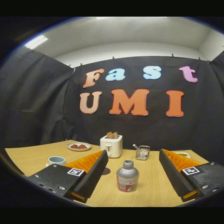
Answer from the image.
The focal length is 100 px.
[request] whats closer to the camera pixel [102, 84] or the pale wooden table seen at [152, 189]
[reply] The pale wooden table seen at [152, 189]
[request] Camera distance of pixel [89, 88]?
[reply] Roughly 112.7 cm
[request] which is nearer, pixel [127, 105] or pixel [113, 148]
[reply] Pixel [113, 148]
